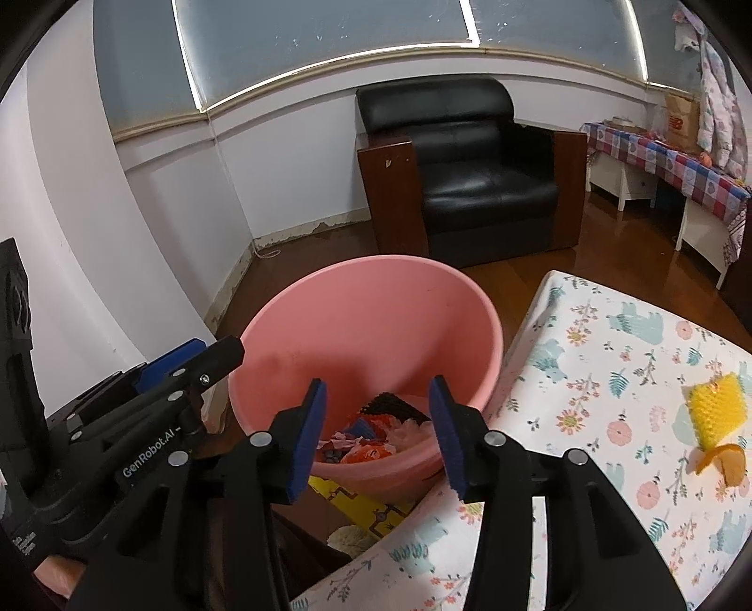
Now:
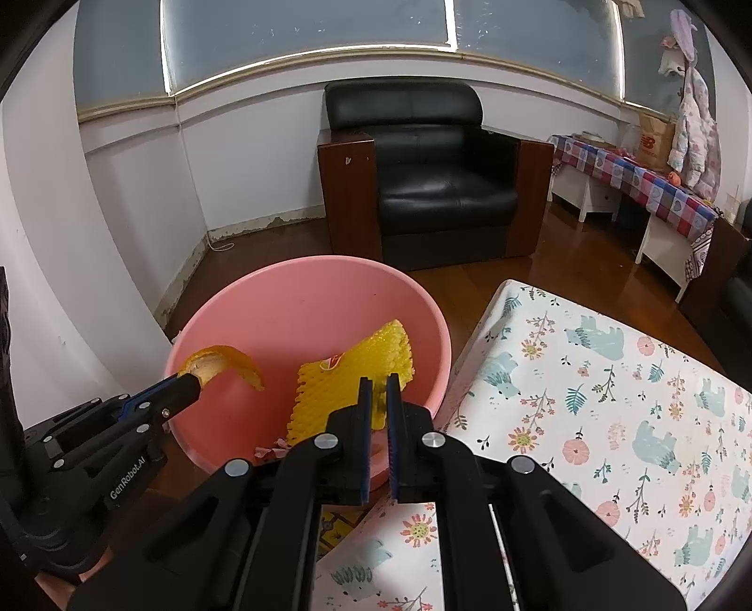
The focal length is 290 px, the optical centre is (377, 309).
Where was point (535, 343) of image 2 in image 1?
[579, 330]
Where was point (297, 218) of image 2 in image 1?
[342, 222]
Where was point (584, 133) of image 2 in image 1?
[615, 118]
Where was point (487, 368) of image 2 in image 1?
[535, 354]
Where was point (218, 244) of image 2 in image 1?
[265, 251]
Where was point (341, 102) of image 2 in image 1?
[375, 106]
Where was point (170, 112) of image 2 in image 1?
[204, 127]
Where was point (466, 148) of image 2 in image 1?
[502, 143]
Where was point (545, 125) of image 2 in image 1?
[574, 113]
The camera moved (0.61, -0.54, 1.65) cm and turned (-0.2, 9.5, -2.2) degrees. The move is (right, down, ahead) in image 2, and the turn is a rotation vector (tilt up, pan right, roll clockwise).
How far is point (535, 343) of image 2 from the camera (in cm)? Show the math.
Same point in image 1: (579, 330)
Lens distortion: too large to triangulate
Depth ~ 22.4 cm
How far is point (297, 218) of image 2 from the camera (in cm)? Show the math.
Same point in image 1: (342, 222)
Lens distortion: small
Without the rotation = (342, 222) rotated by (0.2, -9.5, 2.2) degrees = (295, 216)
Parallax in x = 295 - 297 = -2 px, too small to triangulate
Depth ~ 166.1 cm
